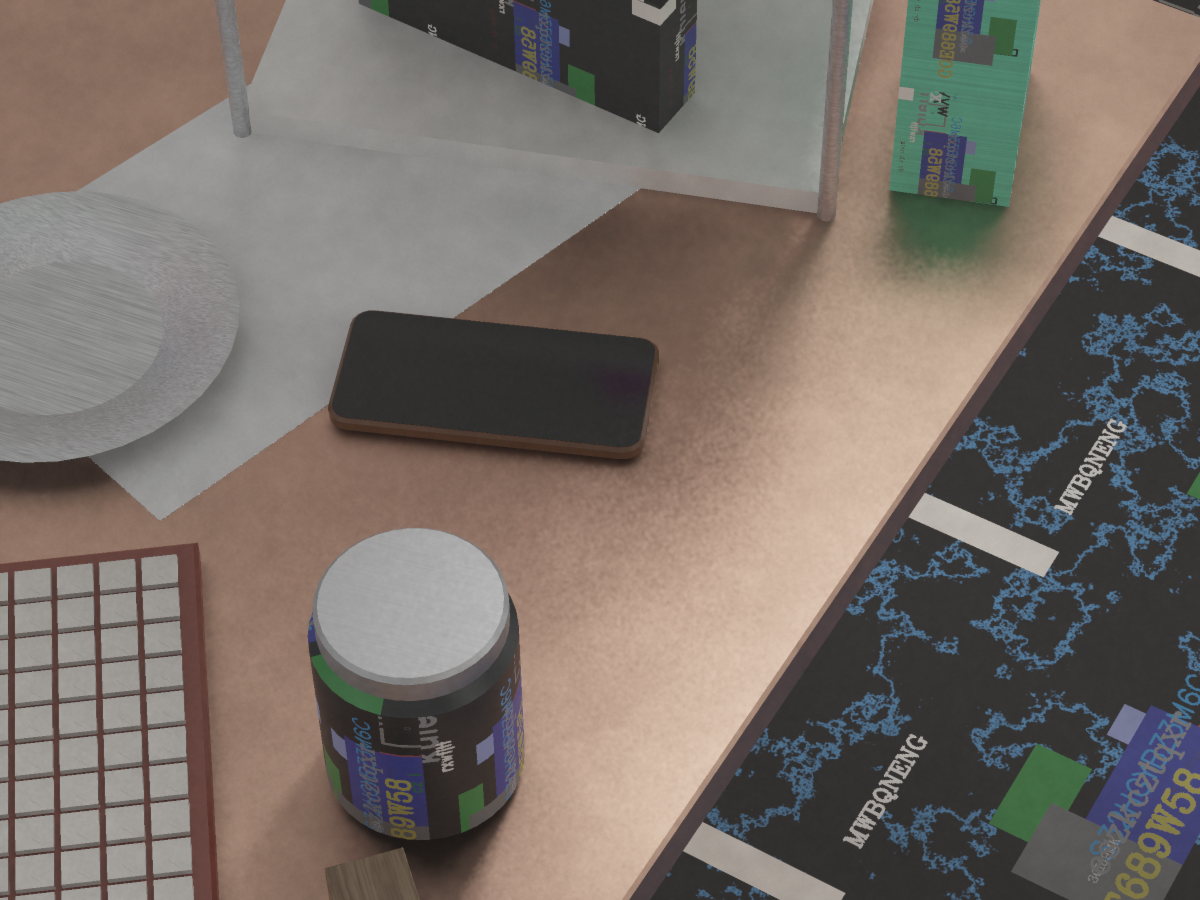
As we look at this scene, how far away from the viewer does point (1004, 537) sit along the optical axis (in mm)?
2249

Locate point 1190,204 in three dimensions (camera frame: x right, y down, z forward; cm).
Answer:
(50.9, -21.2, 248.2)

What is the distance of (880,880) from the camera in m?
2.050

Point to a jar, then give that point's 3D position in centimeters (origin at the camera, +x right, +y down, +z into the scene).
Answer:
[417,683], at (-7.2, 9.2, 114.0)

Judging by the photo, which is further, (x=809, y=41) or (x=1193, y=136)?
(x=1193, y=136)

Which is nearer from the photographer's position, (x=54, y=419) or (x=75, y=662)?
(x=75, y=662)

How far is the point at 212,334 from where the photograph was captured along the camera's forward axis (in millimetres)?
1397

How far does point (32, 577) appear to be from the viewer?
129.8cm

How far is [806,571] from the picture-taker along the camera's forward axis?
131.9 cm

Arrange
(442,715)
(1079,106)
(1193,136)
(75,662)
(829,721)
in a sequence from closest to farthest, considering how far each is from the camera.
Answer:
(442,715) < (75,662) < (1079,106) < (829,721) < (1193,136)

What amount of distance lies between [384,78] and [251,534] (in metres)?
0.297

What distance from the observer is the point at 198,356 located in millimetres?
1389

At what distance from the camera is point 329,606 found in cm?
116.2

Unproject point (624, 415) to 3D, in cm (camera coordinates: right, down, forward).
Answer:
(1.2, -1.6, 136.9)

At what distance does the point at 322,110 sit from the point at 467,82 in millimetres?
78

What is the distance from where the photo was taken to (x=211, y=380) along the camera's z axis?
4.513ft

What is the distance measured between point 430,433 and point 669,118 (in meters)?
0.234

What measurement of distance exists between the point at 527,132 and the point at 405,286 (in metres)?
0.113
